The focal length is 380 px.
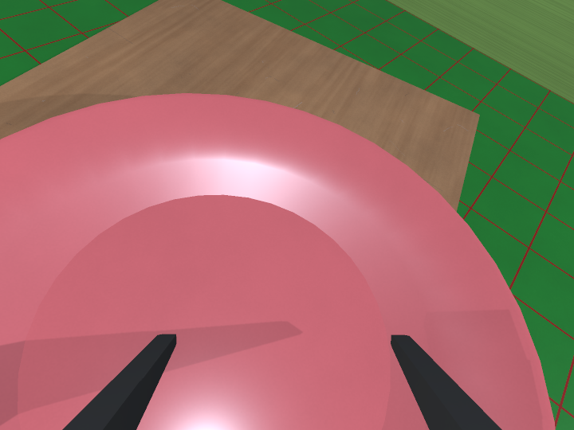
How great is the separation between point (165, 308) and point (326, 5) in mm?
299

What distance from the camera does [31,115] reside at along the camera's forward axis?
0.20 metres

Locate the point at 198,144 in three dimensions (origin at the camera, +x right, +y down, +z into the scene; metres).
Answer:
(-0.044, -0.035, 0.186)

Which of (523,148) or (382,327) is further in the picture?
(523,148)

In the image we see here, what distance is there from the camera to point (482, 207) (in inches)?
8.62

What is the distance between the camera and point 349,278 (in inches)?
6.66

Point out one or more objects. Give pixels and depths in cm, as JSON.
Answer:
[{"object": "plate", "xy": [242, 273], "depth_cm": 16.1}]

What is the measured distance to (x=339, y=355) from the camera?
14.8cm

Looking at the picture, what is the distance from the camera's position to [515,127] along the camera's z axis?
274mm

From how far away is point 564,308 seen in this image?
188 mm

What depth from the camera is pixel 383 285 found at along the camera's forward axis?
0.17m

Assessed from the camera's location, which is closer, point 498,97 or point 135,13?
point 135,13

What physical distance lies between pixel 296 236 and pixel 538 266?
133 millimetres

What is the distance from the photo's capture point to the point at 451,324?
15.4 cm

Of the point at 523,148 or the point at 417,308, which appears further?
the point at 523,148

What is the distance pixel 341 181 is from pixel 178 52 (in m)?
0.15

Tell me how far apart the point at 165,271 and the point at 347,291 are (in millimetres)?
78

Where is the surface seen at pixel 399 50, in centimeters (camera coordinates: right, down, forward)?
(9.2, -13.5, 30.8)
